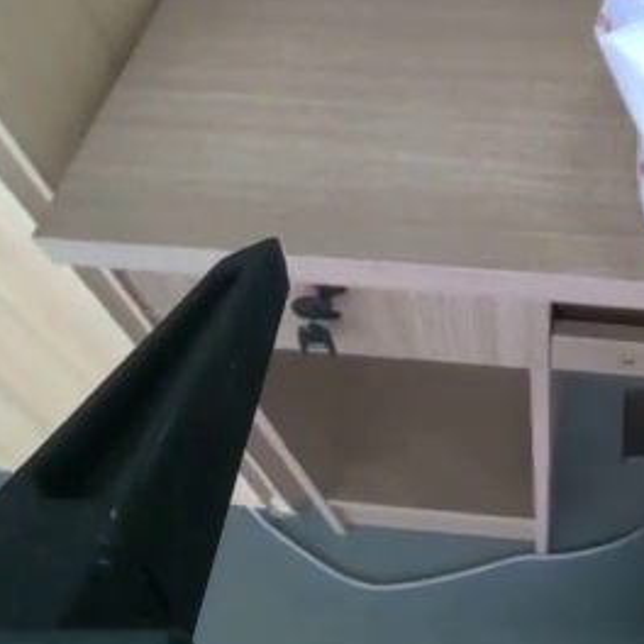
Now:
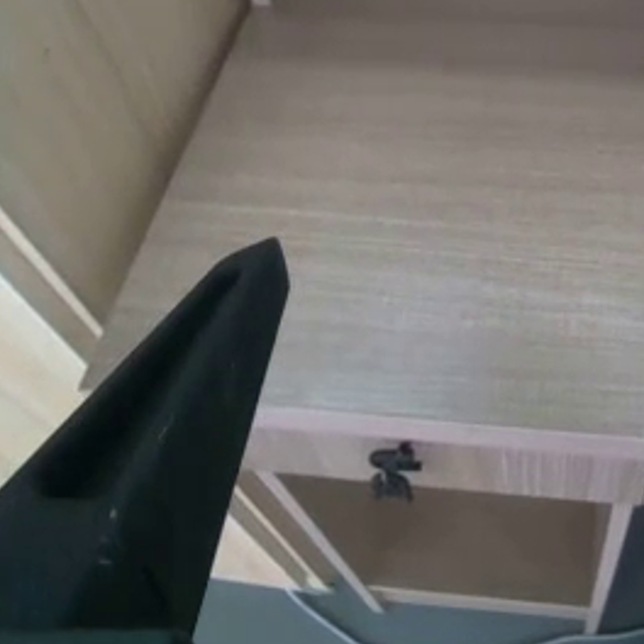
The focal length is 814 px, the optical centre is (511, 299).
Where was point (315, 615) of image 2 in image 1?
[281, 536]
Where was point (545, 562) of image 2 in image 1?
[495, 479]
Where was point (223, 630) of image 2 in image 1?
hidden
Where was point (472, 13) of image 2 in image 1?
out of view
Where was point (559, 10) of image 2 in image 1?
out of view
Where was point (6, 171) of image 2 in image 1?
out of view
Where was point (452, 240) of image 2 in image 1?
[370, 117]
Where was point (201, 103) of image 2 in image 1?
[153, 12]
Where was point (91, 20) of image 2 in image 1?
out of view
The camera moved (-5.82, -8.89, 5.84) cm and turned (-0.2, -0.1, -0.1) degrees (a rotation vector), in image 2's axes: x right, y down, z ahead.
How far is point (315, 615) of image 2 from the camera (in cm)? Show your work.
In image 1: (281, 536)
Lens distortion: small
Corrected for the turn = (281, 536) rotated by (0.2, 0.1, 0.1) degrees = (282, 532)
Disparity in y = 532 - 615 = -83 px
Pixels from centre = 532 - 299 = 233 px
Depth = (focal length * move down - pixels from centre * move ahead) / disparity = (814 * (-8.89) - 233 * 5.84) / (-83) = (-7236.46 - 1360.72) / (-83) = -8597.18 / (-83) = 103.6 cm
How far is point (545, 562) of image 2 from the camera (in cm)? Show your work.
In image 1: (495, 479)
Lens distortion: small
Corrected for the turn = (495, 479) rotated by (0.2, 0.1, 0.1) degrees = (496, 476)
Disparity in y = 476 - 562 = -86 px
Pixels from centre = 476 - 299 = 177 px
Depth = (focal length * move down - pixels from centre * move ahead) / disparity = (814 * (-8.89) - 177 * 5.84) / (-86) = (-7236.46 - 1033.68) / (-86) = -8270.14 / (-86) = 96.2 cm
